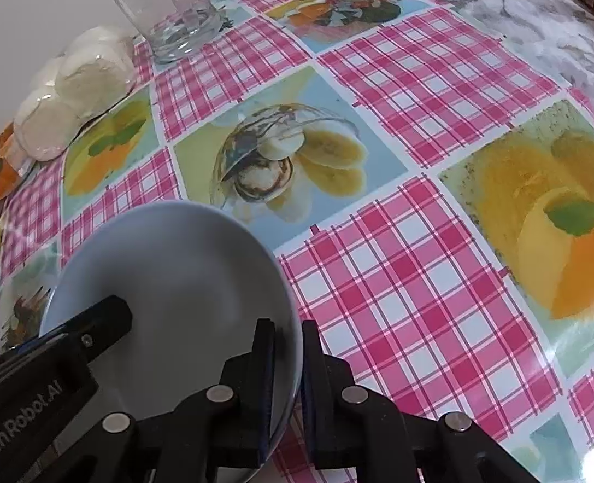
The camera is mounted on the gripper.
depth at the point at column 126, row 114: 26.7 cm
distance from camera to the point at column 317, row 17: 24.0 cm
estimated 3D distance, the point at column 548, row 251 to the point at column 126, row 114: 33.2 cm
farther item, the point at column 72, row 300 vs the point at column 206, row 27: the point at column 206, row 27
